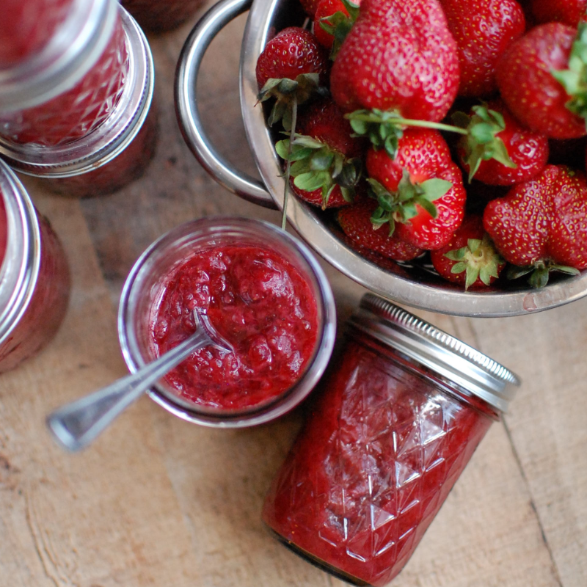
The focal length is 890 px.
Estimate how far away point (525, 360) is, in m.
0.396
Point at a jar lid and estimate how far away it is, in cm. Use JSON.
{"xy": [436, 351], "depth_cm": 34.0}
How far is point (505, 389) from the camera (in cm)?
35.0
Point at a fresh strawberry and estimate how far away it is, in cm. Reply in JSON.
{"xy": [417, 188], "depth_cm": 28.8}
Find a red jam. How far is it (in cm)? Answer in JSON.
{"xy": [243, 321], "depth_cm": 33.4}
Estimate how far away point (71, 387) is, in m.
0.384
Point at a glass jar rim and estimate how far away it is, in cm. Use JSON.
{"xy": [281, 399], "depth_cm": 32.7}
